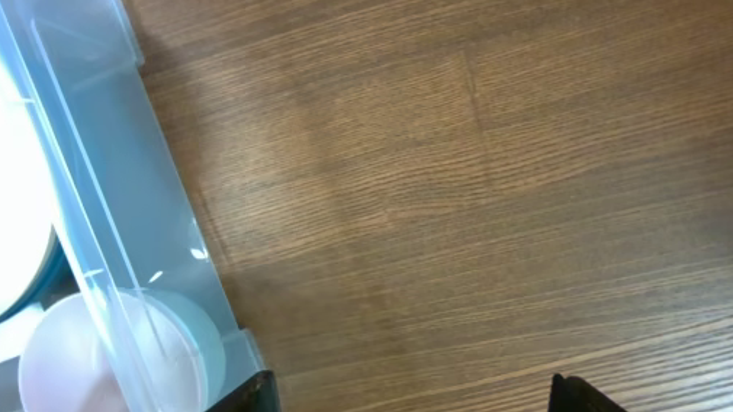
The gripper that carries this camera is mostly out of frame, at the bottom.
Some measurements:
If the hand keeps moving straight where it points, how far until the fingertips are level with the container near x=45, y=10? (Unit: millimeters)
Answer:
194 millimeters.
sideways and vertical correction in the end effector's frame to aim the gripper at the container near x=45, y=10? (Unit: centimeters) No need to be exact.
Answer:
Move the gripper 20 centimeters left and 7 centimeters up.
